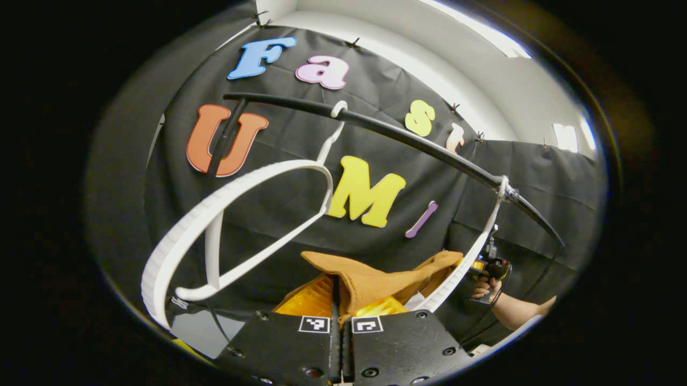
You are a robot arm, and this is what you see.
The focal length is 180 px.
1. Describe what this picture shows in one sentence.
A fisheye view from a gripper shows brown and golden-yellow cloth by the jaws, a white and black curved frame like a clothes hanger, and colourful letters on a black curtain.
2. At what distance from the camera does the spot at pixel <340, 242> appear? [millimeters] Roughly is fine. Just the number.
685
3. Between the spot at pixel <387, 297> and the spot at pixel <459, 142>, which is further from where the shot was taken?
spot at pixel <459, 142>
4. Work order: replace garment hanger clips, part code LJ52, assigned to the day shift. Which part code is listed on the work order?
The part code listed is LJ52.
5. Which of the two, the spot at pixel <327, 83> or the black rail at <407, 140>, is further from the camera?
spot at pixel <327, 83>
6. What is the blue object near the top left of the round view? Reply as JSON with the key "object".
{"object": "letter F"}
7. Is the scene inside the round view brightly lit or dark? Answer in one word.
Bright
